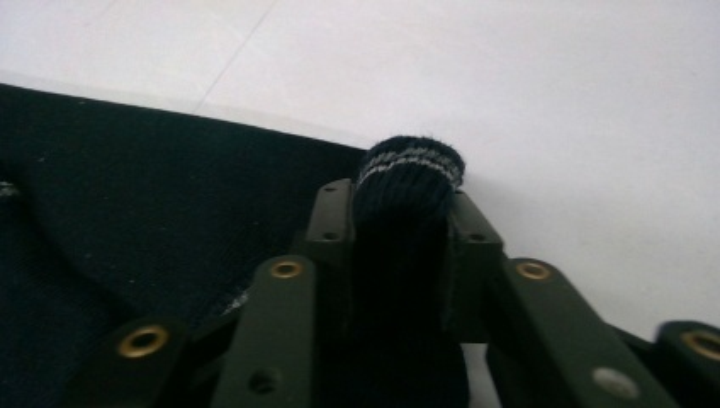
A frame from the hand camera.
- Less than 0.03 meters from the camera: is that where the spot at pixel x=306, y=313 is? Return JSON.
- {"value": false}
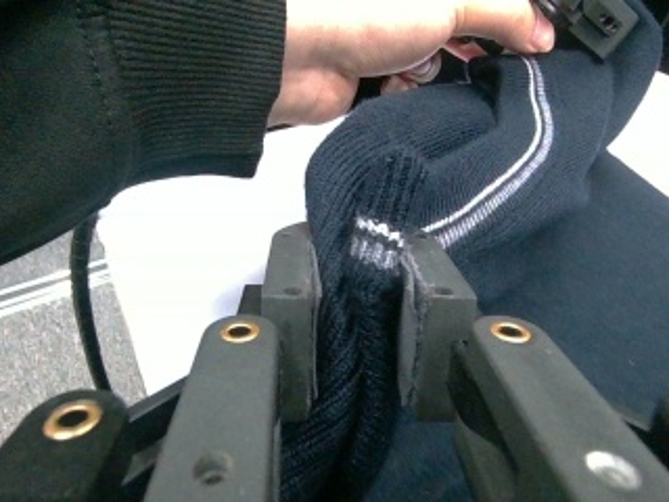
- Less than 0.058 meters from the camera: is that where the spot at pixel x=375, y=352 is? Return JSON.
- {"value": false}
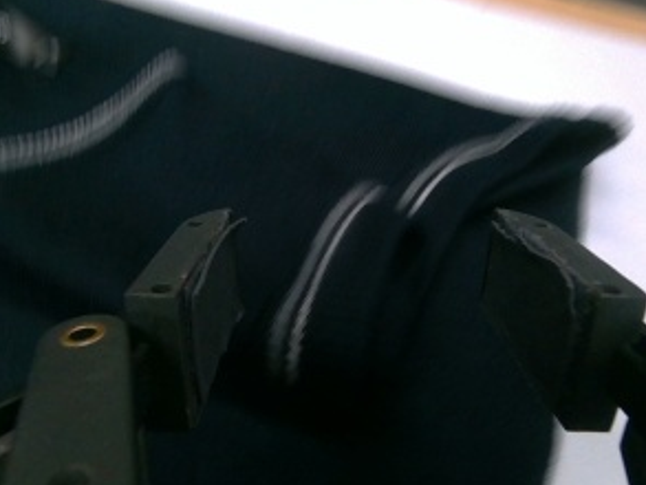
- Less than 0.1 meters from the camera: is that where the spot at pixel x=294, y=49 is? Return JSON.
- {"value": false}
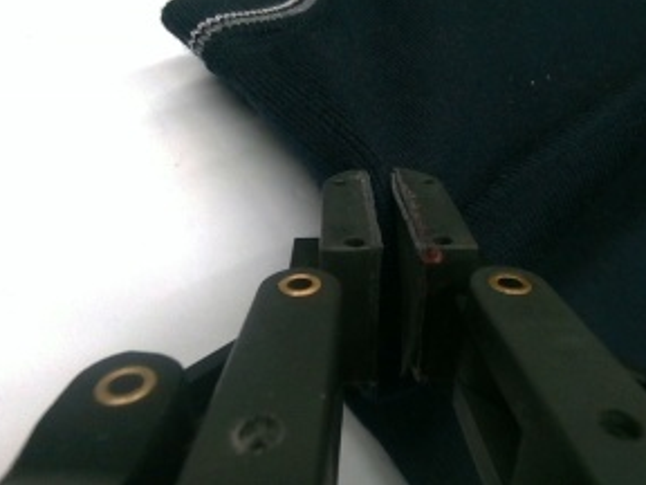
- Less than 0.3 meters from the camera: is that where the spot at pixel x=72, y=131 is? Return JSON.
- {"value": true}
